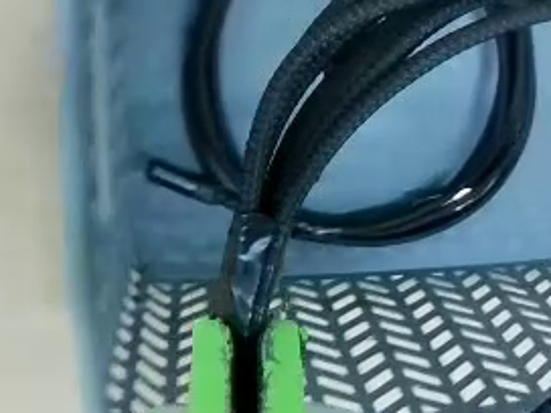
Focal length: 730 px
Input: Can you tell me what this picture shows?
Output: A gripper with bright green fingertips is holding a bundle of dark cords above a blue surface and a black-and-white patterned area.
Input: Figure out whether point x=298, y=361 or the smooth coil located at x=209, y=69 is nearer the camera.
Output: point x=298, y=361
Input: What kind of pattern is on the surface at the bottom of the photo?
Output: It has rows of slanted white dashes on a dark background, arranged like a herringbone.
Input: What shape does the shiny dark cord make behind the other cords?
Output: A rounded loop
